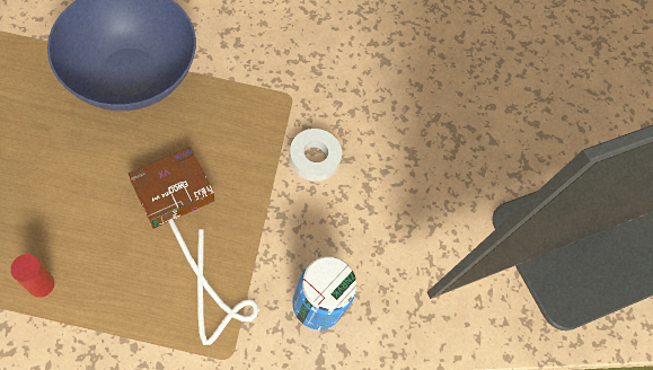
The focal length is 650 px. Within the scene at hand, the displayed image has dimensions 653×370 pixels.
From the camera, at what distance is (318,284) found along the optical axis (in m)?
0.682

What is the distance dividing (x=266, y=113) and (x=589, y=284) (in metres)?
0.456

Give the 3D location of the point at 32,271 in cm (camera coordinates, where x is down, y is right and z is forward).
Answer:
(9.3, -31.6, 67.6)

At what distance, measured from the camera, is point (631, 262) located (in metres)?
0.849

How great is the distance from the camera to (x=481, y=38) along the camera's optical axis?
974mm

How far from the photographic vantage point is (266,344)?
75.0cm

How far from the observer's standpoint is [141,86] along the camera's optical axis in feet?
2.817

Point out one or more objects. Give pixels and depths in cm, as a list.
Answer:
- box [171, 187]: 77.9 cm
- jar [324, 292]: 67.9 cm
- cylinder [32, 275]: 67.4 cm

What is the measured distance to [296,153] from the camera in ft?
2.735

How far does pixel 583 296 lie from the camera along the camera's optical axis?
821mm

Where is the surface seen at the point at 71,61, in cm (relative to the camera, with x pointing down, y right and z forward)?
(-16.4, -33.7, 83.2)

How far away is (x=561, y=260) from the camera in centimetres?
83.6

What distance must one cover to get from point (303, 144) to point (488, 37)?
1.120 feet
